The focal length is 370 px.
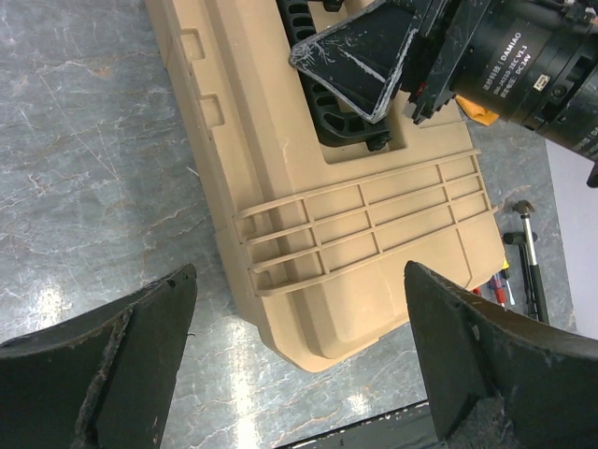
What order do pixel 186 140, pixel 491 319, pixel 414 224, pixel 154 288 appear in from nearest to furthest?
pixel 491 319 < pixel 154 288 < pixel 414 224 < pixel 186 140

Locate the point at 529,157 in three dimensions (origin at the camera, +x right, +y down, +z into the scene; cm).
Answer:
(46.6, -14.1, 75.3)

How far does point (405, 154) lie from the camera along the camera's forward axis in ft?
0.941

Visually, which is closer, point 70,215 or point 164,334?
point 164,334

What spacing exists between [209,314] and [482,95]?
0.342m

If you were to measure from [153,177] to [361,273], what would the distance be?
0.273 metres

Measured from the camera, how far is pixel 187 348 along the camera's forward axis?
0.398 metres

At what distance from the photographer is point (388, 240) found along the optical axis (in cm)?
26.8

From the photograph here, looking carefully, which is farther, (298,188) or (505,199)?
(505,199)

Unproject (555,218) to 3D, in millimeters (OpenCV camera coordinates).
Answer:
(529, -15, 765)

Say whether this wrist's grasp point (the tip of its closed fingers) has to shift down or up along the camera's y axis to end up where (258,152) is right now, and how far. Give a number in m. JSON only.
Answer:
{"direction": "up", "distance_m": 0.067}

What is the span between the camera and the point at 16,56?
1.194 feet

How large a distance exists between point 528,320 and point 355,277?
162mm

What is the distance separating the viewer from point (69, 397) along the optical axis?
6.9cm

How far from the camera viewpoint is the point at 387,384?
1.676ft

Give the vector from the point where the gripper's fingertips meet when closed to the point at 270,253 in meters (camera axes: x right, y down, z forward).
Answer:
(-0.020, -0.002, 0.089)

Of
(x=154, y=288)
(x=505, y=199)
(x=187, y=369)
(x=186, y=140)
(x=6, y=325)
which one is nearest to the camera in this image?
(x=154, y=288)

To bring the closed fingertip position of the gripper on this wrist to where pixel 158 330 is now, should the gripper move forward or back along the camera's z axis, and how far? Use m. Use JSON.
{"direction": "back", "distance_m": 0.039}

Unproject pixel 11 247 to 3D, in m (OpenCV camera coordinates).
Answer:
(-0.275, 0.021, 0.340)

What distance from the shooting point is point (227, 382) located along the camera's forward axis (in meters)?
0.412

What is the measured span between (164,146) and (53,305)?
0.198m

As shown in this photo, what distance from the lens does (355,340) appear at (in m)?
0.243

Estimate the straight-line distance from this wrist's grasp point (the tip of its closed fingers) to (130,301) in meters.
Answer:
0.066

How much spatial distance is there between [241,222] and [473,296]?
159mm

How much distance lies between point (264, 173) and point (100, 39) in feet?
1.031

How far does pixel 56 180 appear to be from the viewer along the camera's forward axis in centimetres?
36.4
